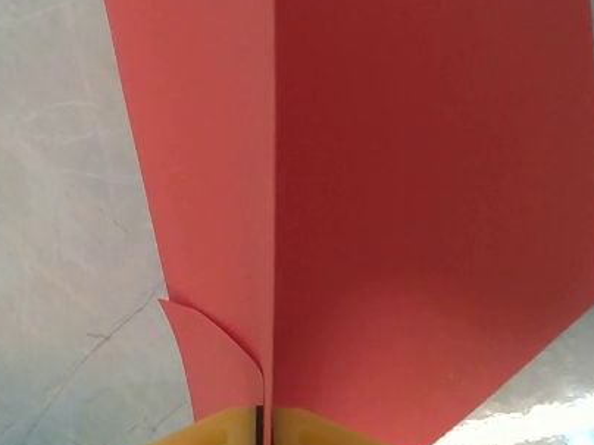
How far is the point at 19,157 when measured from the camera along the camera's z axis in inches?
6.21

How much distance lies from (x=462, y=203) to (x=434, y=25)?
0.030 metres

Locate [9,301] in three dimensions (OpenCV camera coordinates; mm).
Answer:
(-90, 25, 175)

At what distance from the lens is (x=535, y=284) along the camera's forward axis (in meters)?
0.104

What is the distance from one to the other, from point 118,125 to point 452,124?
0.082m

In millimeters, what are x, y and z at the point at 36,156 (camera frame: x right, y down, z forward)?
(-72, -18, 155)

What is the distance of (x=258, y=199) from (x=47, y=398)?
0.372 ft

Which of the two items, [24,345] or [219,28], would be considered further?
[24,345]

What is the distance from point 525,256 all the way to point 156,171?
3.19 inches

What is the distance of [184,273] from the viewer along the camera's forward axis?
139mm

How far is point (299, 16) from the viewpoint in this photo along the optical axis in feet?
0.336

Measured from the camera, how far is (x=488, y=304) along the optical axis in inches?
4.21

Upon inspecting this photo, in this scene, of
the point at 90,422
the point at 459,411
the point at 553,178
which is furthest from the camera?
the point at 90,422

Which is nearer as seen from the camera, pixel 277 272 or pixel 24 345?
pixel 277 272

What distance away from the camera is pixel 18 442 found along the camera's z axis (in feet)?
0.630

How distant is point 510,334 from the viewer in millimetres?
109

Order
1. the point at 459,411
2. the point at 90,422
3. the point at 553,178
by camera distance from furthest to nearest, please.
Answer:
1. the point at 90,422
2. the point at 459,411
3. the point at 553,178

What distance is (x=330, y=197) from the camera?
0.361 ft

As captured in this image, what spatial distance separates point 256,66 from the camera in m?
0.108

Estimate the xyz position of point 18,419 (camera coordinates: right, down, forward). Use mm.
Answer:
(-94, 67, 189)

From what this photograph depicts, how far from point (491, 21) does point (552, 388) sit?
0.227 ft
